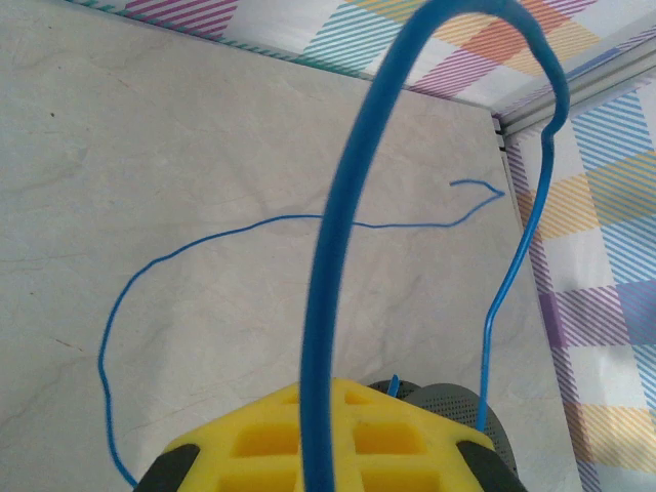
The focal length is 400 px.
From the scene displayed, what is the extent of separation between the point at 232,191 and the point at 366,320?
0.183 meters

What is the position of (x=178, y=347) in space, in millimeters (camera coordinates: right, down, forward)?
(-108, 76, 302)

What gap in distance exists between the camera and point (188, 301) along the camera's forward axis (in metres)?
0.314

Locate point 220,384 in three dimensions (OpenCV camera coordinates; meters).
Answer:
(-0.079, 0.107, 0.313)

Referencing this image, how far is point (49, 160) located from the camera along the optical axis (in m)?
0.281

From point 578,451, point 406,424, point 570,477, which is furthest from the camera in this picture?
point 578,451

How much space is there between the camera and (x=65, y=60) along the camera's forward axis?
302 millimetres

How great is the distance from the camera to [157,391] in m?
0.288

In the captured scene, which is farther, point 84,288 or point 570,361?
point 570,361

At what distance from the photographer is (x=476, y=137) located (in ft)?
1.965

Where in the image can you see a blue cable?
[326, 309]

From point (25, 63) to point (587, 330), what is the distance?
75.3 centimetres

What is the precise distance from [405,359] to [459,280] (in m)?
0.139

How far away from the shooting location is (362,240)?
428mm

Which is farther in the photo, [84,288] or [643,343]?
[643,343]

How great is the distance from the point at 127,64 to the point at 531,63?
19.52 inches

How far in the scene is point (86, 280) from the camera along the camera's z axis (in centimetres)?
27.8

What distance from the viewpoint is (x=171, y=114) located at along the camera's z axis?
0.340 metres
